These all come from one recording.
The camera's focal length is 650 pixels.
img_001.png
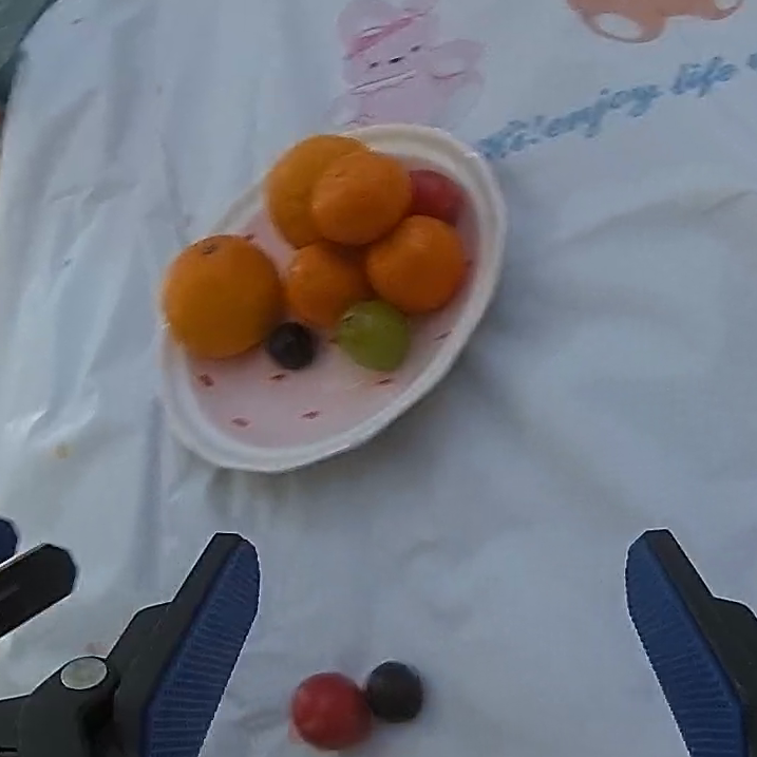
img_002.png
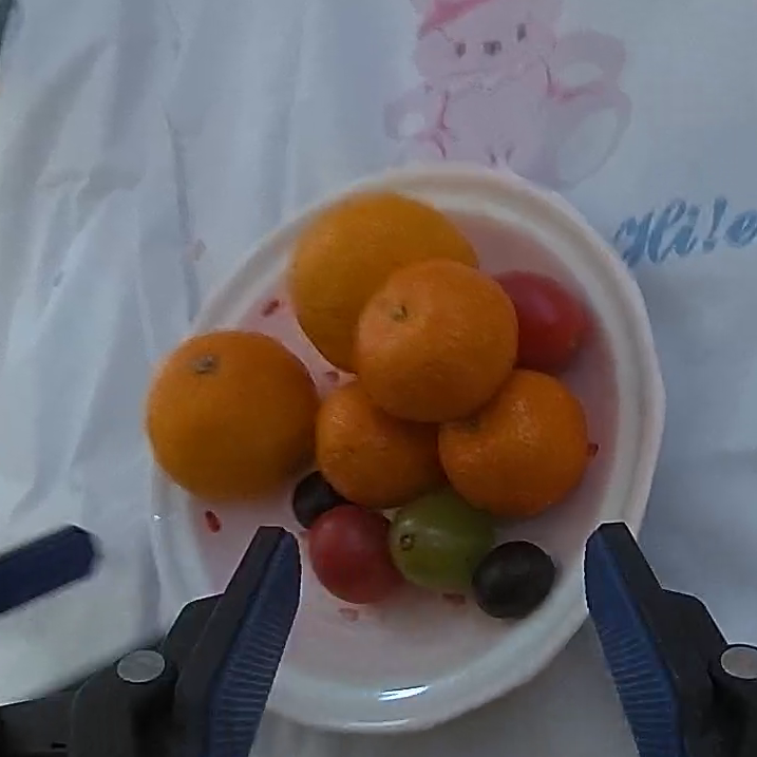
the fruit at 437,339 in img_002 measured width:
1.7 inches
